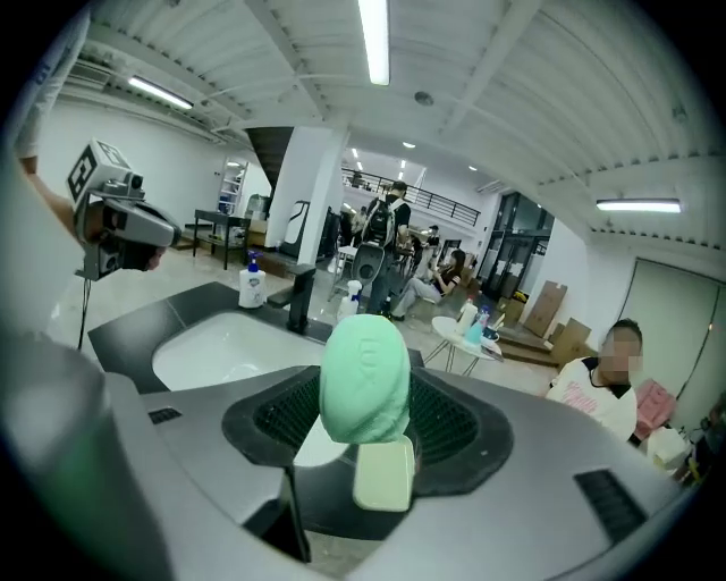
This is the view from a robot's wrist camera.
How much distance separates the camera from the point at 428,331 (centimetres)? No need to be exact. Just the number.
239
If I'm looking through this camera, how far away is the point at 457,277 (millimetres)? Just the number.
2136
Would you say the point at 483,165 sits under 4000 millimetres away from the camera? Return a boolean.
True
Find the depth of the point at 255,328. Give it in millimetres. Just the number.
405
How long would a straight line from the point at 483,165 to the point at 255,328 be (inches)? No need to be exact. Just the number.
126
